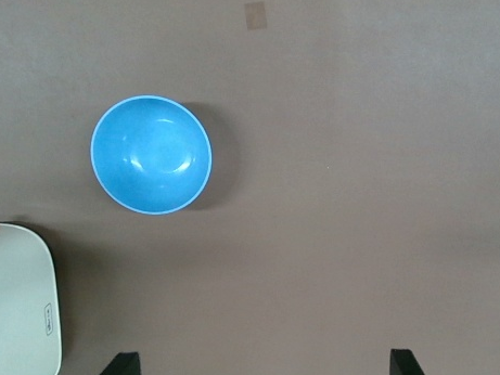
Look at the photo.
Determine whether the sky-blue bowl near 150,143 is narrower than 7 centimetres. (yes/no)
no
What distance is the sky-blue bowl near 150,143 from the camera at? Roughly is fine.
51 centimetres
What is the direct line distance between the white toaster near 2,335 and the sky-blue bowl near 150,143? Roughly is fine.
26 centimetres
